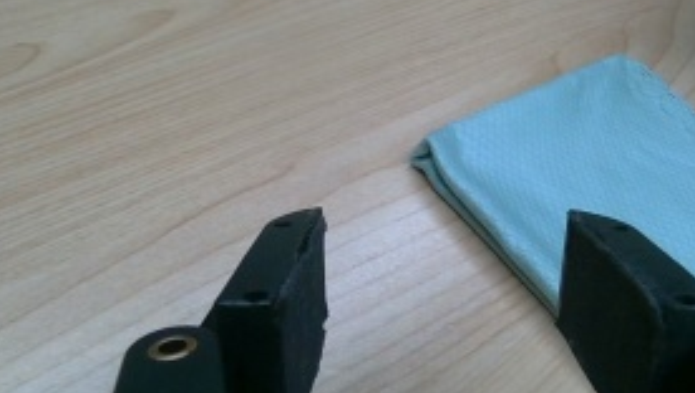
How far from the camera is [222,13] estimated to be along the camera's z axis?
0.233 meters

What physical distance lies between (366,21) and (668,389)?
0.675ft

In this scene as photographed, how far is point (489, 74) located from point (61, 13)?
170 mm

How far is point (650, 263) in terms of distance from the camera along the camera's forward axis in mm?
74

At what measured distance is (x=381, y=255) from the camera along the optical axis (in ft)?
0.545

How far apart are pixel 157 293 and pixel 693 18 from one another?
28.9cm

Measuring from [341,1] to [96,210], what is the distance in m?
0.141

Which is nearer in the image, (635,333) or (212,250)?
(635,333)

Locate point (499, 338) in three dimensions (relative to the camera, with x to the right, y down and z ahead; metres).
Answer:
(0.044, 0.041, 0.152)

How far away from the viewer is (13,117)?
0.186 m

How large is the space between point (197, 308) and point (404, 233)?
0.214ft

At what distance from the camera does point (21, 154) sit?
17.7cm

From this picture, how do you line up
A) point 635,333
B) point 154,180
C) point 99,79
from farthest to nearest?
point 99,79 > point 154,180 > point 635,333

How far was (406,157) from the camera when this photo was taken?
0.193 metres

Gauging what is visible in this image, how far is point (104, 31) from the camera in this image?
21.8 cm

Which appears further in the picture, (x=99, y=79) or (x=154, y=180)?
(x=99, y=79)

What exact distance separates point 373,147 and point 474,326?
7.3cm

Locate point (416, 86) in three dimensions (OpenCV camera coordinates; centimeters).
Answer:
(2.8, -4.3, 21.7)

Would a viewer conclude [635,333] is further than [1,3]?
No

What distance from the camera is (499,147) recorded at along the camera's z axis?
0.649 ft

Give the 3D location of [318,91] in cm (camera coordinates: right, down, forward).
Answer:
(-1.0, -3.9, 20.9)

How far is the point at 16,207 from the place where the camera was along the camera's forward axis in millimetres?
165

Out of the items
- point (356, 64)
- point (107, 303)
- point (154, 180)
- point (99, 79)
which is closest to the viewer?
point (107, 303)
